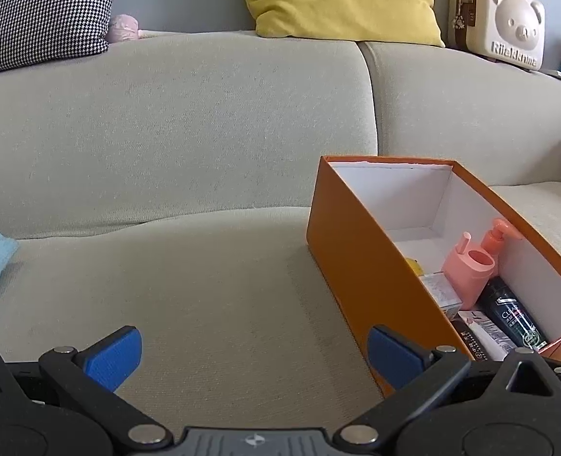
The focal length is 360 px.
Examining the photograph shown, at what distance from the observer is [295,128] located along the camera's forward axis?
576 millimetres

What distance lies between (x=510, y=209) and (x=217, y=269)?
1.187ft

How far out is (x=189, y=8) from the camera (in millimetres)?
604

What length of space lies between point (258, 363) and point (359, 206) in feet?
0.571

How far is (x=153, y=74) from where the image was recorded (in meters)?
0.506

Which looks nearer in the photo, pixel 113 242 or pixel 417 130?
pixel 113 242

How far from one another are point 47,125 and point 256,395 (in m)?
0.501

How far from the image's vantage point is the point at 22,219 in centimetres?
48.8

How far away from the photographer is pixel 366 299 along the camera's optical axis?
1.023ft

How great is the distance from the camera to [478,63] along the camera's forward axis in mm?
673

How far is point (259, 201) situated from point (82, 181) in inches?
11.42

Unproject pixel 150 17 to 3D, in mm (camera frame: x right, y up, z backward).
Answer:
(-250, 423, -593)

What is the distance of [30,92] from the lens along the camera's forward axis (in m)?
0.451

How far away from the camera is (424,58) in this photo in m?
0.629

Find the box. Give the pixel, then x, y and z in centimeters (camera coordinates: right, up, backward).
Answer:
(364, 278), at (7.5, -4.5, -31.3)

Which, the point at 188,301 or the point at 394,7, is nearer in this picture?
the point at 188,301

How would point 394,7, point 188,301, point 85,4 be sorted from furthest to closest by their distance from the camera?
1. point 394,7
2. point 85,4
3. point 188,301

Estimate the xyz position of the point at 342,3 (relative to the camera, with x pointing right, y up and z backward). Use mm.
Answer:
(120, 416, -567)
